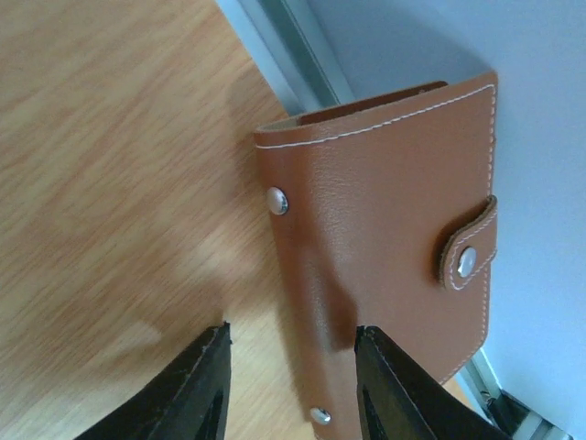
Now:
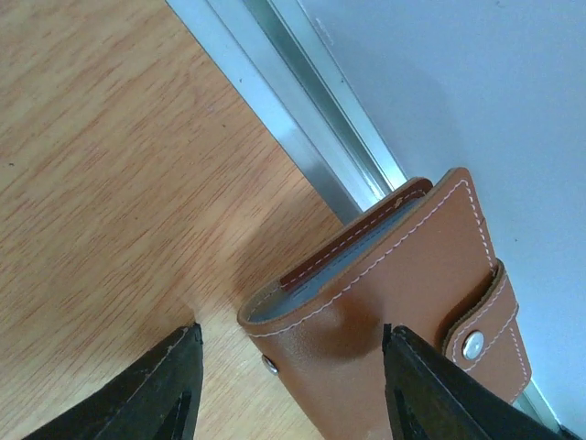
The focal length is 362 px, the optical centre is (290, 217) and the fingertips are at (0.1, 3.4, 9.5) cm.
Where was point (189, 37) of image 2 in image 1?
out of view
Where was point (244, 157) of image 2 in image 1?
[177, 15]
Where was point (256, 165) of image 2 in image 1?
[192, 28]
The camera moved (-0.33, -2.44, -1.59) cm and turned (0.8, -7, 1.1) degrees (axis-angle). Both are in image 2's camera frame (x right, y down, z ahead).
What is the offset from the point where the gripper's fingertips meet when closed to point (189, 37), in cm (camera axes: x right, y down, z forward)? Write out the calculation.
Match in image 1: out of view, so can't triangulate
Depth: about 8.0 cm
Right of the camera = (x - centre x) * depth / focal length = (189 - 290) * 8.0 / 362 = -2.2 cm
Down from the camera = (y - centre y) * depth / focal length = (37 - 217) * 8.0 / 362 = -4.0 cm
Offset = (right, down, depth) - fingertips = (-2.2, -4.0, 8.0) - (0.1, 3.4, 9.5) = (-2.3, -7.4, -1.5) cm
Between the fingers? no
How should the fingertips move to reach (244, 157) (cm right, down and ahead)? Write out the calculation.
Match in image 1: (177, 15)
Lens distortion: small
Corrected for the turn = (177, 15) rotated by (-0.8, 7, -1.1) degrees = (221, 29)
Parallax in y = 29 - 157 = -128 px
Pixels from centre = 29 - 217 = -188 px
Depth = (focal length * move down - pixels from centre * move ahead) / parallax = (362 * (-2.44) - (-188) * (-1.59)) / (-128) = (-883.28 - 298.92) / (-128) = -1182.2 / (-128) = 9.2 cm
Right of the camera = (x - centre x) * depth / focal length = (244 - 290) * 9.2 / 362 = -1.2 cm
Down from the camera = (y - centre y) * depth / focal length = (157 - 217) * 9.2 / 362 = -1.5 cm
Offset = (right, down, depth) - fingertips = (-1.2, -1.5, 9.2) - (0.1, 3.4, 9.5) = (-1.3, -4.9, -0.3) cm
Between the fingers? no
